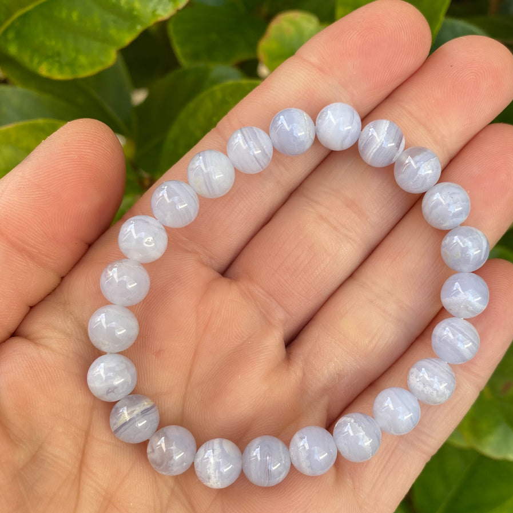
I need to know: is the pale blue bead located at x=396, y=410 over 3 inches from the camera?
Yes

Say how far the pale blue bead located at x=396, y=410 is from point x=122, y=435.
2 inches

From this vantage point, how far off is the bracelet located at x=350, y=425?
6 inches

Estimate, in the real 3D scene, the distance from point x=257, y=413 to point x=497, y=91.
3 inches

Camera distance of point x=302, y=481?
6 inches

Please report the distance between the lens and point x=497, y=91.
6 inches

